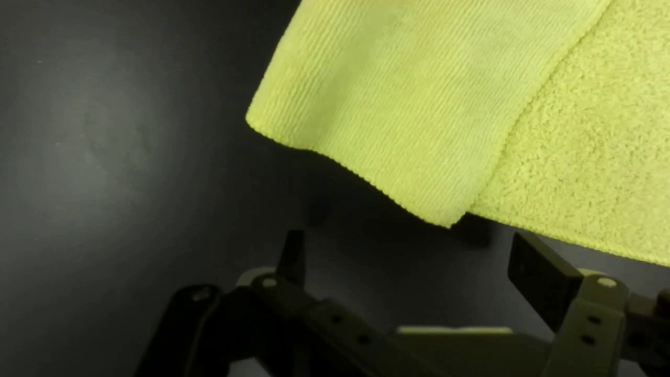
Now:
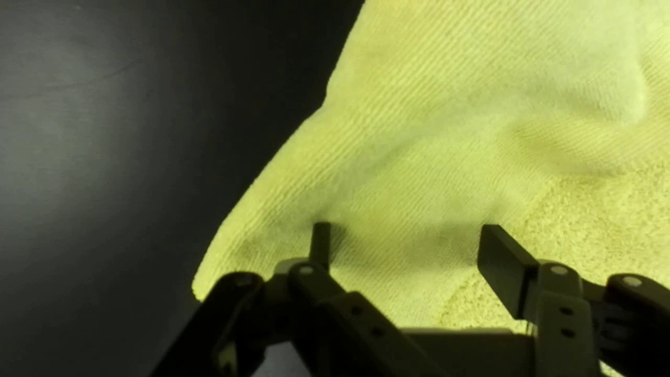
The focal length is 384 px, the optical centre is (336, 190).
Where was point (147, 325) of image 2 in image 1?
[206, 175]
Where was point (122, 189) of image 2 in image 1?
[180, 29]
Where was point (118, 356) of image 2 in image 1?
[178, 210]
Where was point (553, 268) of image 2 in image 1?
on the gripper
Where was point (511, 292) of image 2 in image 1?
on the gripper
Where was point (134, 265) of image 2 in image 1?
[192, 109]
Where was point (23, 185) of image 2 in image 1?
[89, 32]
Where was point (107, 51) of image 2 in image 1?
out of view
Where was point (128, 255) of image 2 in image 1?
[187, 99]
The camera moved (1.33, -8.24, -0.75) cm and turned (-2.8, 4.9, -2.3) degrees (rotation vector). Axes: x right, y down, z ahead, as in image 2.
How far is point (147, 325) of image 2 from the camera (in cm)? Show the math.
Same point in image 1: (206, 175)
Lens distortion: small
Without the rotation = (206, 175) rotated by (2.8, -4.9, 2.3) degrees = (169, 149)
Shift in y = 149 − 325 = -176 px
Pixels from centre = 149 − 190 = -41 px
Depth = (focal length × move down − pixels from centre × move ahead) ÷ shift = (384 × (-8.24) − (-41) × (-0.75)) ÷ (-176) = (-3164.16 − 30.75) ÷ (-176) = -3194.91 ÷ (-176) = 18.2 cm
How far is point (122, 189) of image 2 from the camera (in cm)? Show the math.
Same point in image 1: (180, 29)
Lens distortion: small
Without the rotation = (180, 29) rotated by (2.8, -4.9, 2.3) degrees = (144, -8)
Shift in y = -8 − 189 = -197 px
Pixels from centre = -8 − 190 = -198 px
Depth = (focal length × move down − pixels from centre × move ahead) ÷ shift = (384 × (-8.24) − (-198) × (-0.75)) ÷ (-197) = (-3164.16 − 148.5) ÷ (-197) = -3312.66 ÷ (-197) = 16.8 cm
